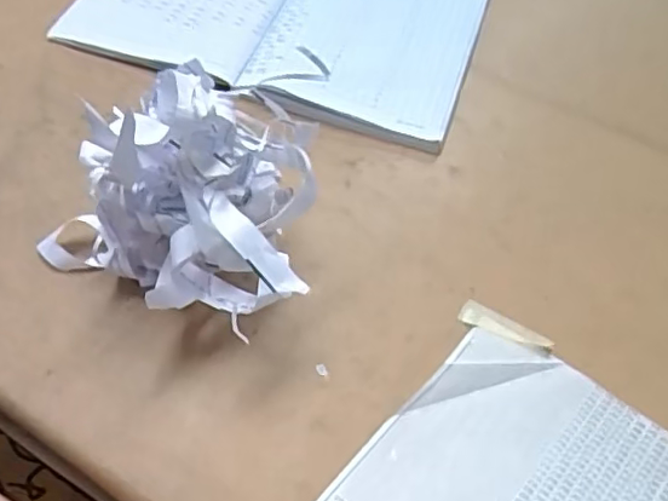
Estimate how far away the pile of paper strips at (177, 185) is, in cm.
40.0
